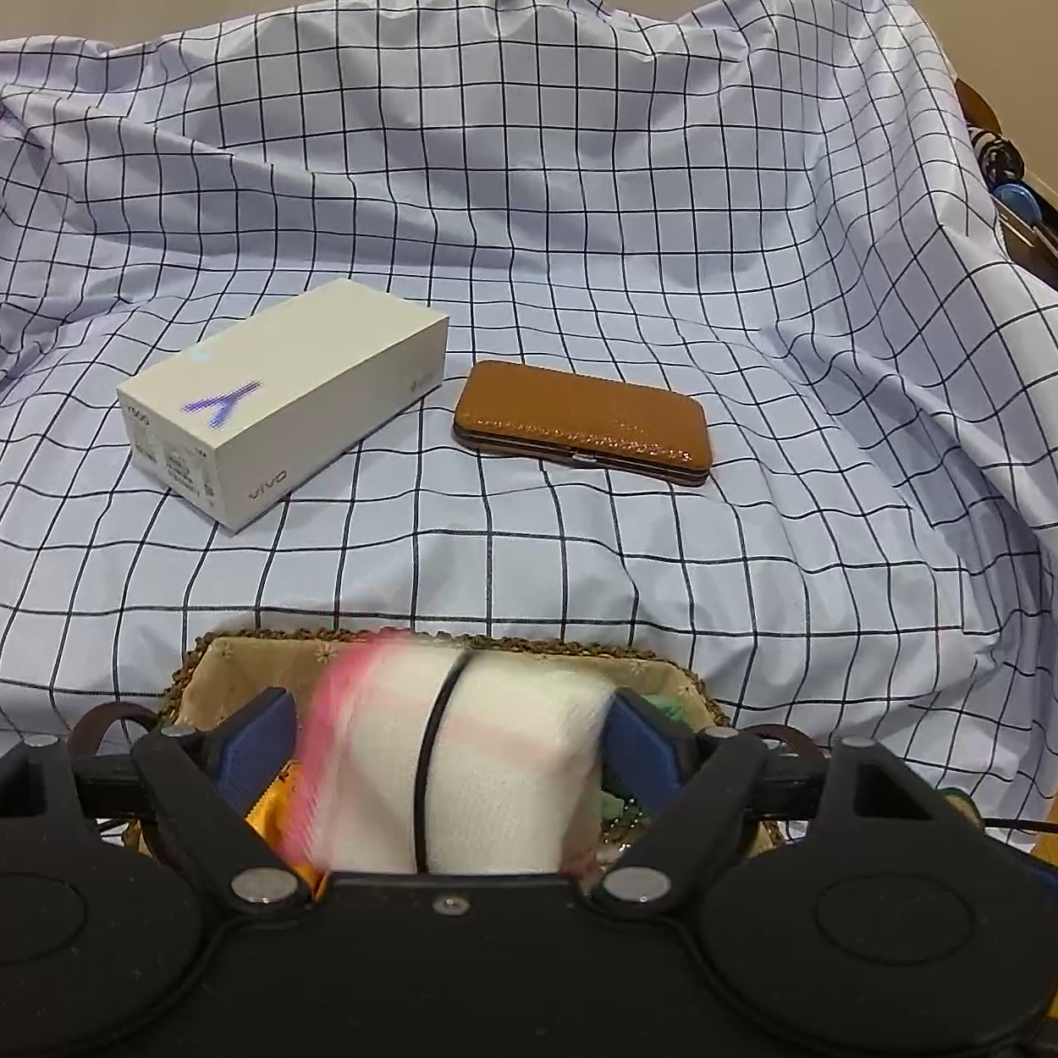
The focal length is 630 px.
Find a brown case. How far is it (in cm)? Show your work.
Location: (582, 418)
Endpoints: (458, 401), (710, 442)
Apparent size = sqrt((710 - 458)^2 + (442 - 401)^2) = 255 px
Actual size: about 15.3 cm
Depth = focal length * actual size / apparent size = 630 * 15.3 / 255 = 37.8 cm
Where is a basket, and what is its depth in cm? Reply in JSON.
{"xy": [245, 668], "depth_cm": 26.5}
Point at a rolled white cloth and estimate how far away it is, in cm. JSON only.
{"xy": [498, 762], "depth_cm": 12.3}
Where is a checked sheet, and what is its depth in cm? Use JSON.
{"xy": [532, 212], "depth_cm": 50.1}
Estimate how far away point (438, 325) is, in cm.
37.0
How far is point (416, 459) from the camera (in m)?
0.355
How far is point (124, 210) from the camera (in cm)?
44.0
